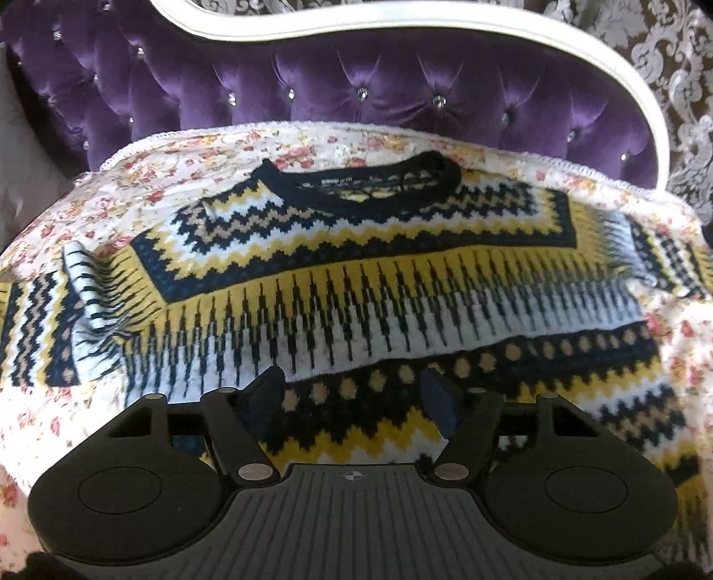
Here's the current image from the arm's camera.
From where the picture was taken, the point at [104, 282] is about 8.3 inches away.
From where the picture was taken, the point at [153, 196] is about 11.7 inches away.
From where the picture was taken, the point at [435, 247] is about 9.1 inches away.
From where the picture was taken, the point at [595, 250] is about 9.2 inches away.
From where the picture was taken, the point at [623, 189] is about 12.4 inches away.
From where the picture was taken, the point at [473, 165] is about 12.6 inches away.
